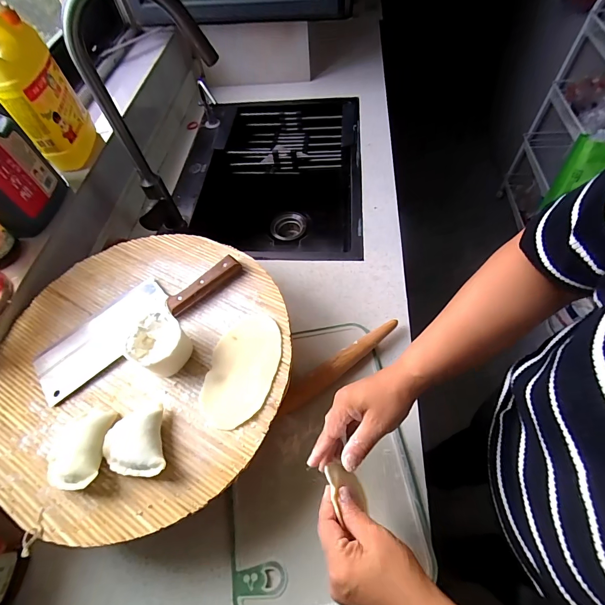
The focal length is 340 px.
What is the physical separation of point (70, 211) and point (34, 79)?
0.221 metres

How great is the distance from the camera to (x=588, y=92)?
1.236 meters

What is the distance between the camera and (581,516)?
22.6 cm

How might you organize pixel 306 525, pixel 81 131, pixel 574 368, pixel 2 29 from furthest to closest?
pixel 81 131
pixel 2 29
pixel 306 525
pixel 574 368

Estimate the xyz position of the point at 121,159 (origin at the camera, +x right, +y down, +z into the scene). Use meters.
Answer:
(-0.416, -0.328, 0.785)

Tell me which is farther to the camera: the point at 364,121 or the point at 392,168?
the point at 364,121

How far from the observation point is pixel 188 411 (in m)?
0.434

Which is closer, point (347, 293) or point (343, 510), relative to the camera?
point (343, 510)

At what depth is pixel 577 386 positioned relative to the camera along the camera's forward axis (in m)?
0.231

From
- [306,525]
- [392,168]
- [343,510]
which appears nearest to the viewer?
[343,510]

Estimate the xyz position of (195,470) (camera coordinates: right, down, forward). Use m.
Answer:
(-0.124, 0.194, 0.396)

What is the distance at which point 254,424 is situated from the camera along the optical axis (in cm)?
41.2

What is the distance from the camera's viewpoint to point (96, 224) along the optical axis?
72.9 cm

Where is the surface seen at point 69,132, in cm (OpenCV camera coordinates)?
(-45.7, -33.3, 66.9)

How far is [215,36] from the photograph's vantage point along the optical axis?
40.20 inches

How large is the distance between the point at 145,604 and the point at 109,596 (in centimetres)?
5.0

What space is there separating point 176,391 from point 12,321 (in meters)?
0.309

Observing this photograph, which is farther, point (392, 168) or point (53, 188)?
point (392, 168)

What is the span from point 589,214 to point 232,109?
110.1cm

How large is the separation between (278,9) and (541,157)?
1.445 metres

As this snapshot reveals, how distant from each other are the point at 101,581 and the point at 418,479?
0.445m

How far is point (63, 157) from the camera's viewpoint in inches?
26.61

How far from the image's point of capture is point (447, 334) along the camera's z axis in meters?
0.367
